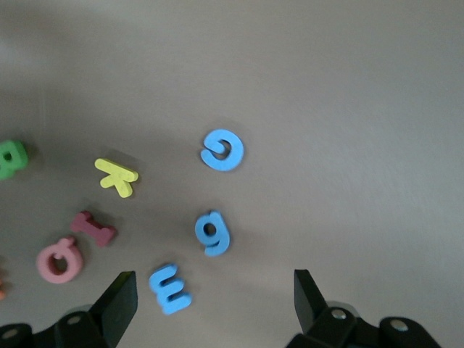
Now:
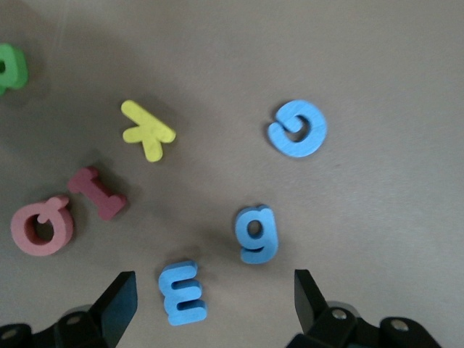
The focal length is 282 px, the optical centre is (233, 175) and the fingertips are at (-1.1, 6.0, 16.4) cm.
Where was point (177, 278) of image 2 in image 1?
[163, 278]
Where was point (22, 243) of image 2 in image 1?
[47, 276]
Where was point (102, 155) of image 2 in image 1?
[90, 201]
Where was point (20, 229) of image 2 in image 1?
[44, 266]
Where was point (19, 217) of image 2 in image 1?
[41, 258]
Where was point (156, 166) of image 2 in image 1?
[130, 199]
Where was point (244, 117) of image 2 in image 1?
[183, 150]
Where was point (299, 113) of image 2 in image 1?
[219, 139]
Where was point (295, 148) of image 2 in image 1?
[224, 164]
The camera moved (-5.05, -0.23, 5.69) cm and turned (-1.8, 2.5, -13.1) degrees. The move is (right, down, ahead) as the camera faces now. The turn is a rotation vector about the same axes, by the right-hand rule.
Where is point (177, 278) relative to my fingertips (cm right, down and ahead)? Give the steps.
Match in image 1: (163, 278)
Lens distortion: small
With the camera's turn undone = (163, 278) rotated by (1.8, -2.5, 13.1) degrees = (130, 250)
Parallax in x = 130 - 177 = -47 px
Pixels from centre = 130 - 233 = -103 px
Depth = (focal length * move right - pixels from centre * move ahead) / parallax = (282 * (-5.05) - (-103) * 5.69) / (-47) = (-1424.1 - (-586.07)) / (-47) = -838.03 / (-47) = 17.8 cm
Right of the camera = (x - centre x) * depth / focal length = (177 - 233) * 17.8 / 282 = -3.5 cm
Down from the camera = (y - centre y) * depth / focal length = (278 - 175) * 17.8 / 282 = 6.5 cm
From the fingertips = (right, down, depth) - fingertips = (-3.5, 6.5, 17.8) - (-1.1, 6.0, 16.4) = (-2.4, 0.5, 1.4) cm
Between the fingers? maybe
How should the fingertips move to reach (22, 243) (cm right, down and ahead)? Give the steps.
Match in image 1: (47, 276)
Lens distortion: small
With the camera's turn undone = (47, 276) rotated by (1.8, -2.5, 13.1) degrees = (13, 222)
Parallax in y = 222 - 243 = -21 px
Pixels from centre = 222 - 175 = 47 px
Depth = (focal length * move down - pixels from centre * move ahead) / parallax = (282 * (-0.23) - 47 * 5.69) / (-21) = (-64.86 - 267.43) / (-21) = -332.29 / (-21) = 15.8 cm
Right of the camera ~ -12.0 cm
Down from the camera ~ 3.9 cm
From the fingertips = (right, down, depth) - fingertips = (-12.0, 3.9, 15.8) - (-1.1, 6.0, 16.4) = (-10.9, -2.1, -0.6) cm
Between the fingers? no
